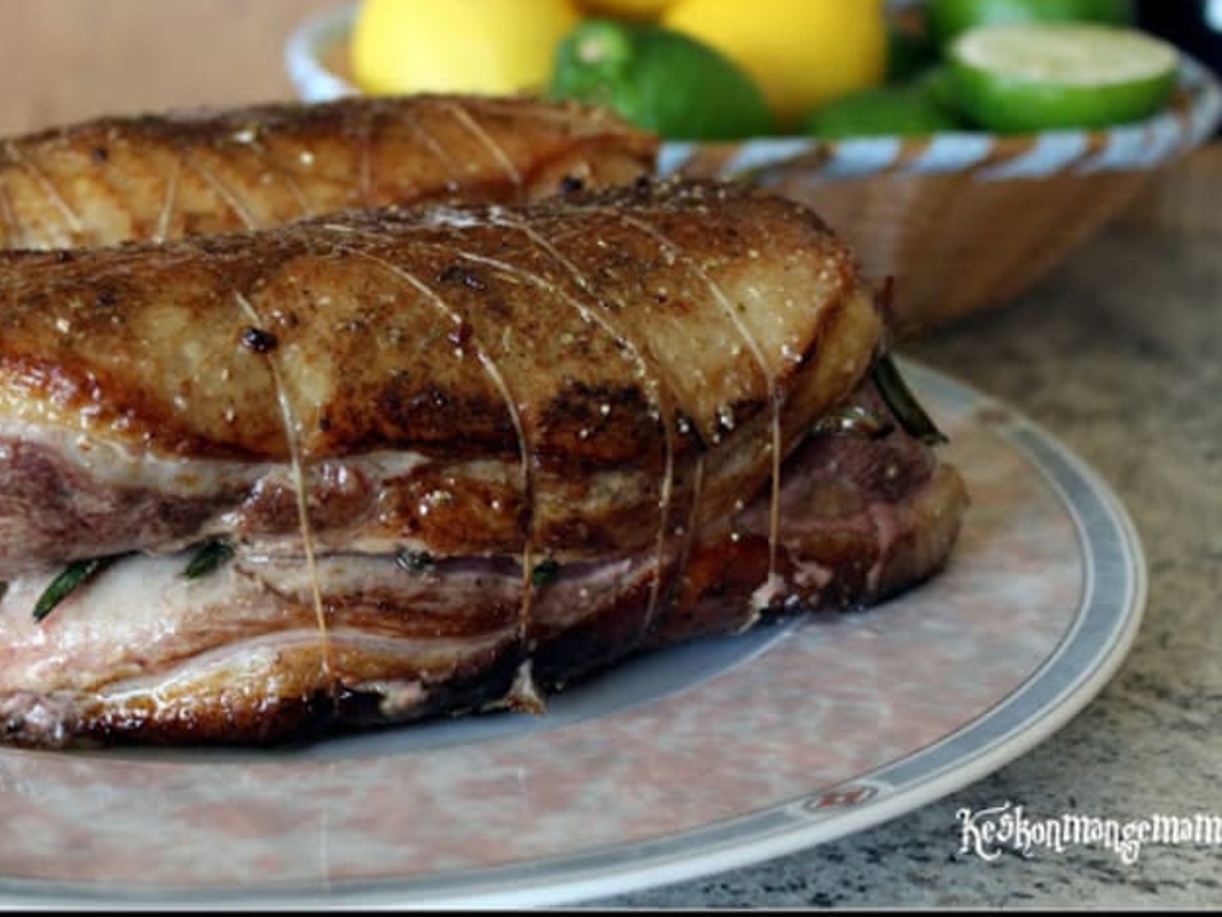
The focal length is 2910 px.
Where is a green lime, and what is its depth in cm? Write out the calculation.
Pixel: (1060, 75)
Edge pixels: (955, 75), (1178, 75)
Apparent size = 1178 - 955 = 223 px
Real size ≈ 5.3 cm
Distance = focal length × real size / apparent size = 2910 × 5.3 / 223 = 69.2 cm
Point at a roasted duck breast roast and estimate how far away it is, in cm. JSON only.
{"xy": [378, 466], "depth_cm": 50.7}
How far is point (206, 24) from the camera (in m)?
1.086
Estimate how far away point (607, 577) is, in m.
0.526
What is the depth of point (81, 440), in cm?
49.2
